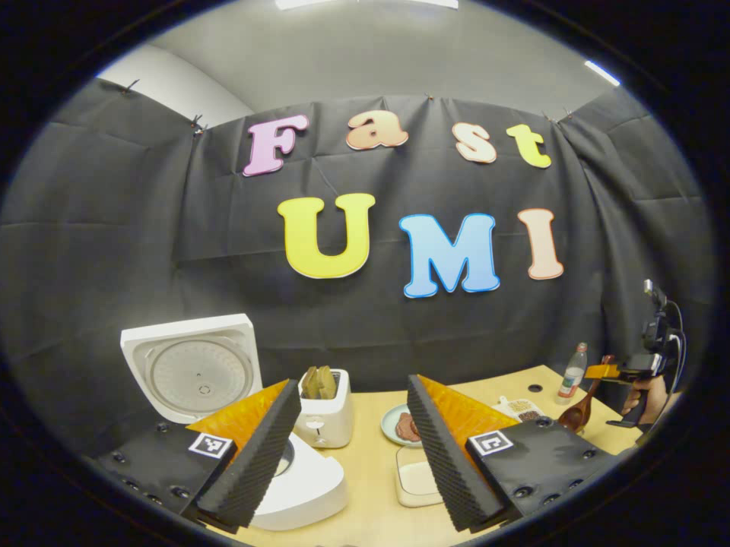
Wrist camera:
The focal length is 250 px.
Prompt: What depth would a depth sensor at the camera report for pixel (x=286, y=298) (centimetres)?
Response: 87.7 cm

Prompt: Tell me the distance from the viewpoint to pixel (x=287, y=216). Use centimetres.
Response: 86.8 cm

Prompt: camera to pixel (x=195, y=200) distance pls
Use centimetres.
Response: 87.0 cm

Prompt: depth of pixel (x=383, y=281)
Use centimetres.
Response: 86.5 cm

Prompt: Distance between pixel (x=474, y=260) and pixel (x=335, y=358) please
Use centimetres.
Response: 67.2 cm

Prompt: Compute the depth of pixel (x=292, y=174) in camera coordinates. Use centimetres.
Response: 87.9 cm

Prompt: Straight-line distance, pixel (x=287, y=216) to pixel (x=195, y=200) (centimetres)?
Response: 50.2 cm

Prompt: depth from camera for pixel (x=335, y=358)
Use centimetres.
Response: 88.5 cm

